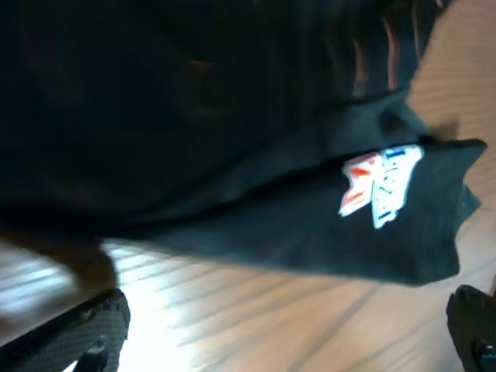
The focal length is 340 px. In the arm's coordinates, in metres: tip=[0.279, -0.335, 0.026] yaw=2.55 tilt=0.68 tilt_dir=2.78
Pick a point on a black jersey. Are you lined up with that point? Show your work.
Black jersey: at (162, 123)
Spot straight below the gripper: (226, 255)
Error right in the picture ≈ -0.018 m
Error up in the picture ≈ 0.049 m
Picture right, in the arm's axes = (cos(yaw), sin(yaw)) = (cos(2.55), sin(2.55)) = (-0.830, 0.558)
Picture up, in the arm's axes = (-sin(yaw), cos(yaw)) = (-0.558, -0.830)
Move = error right · picture right + error up · picture up = -0.018 · (-0.830, 0.558) + 0.049 · (-0.558, -0.830) = (-0.012, -0.051) m
Target = tip + move = (0.279, -0.335) + (-0.012, -0.051) = (0.267, -0.386) m
Distance to move = √((-0.012)² + (-0.051)²) = 0.052 m
Lined up (within 0.02 m)? 0.052 ≥ 0.02, so no
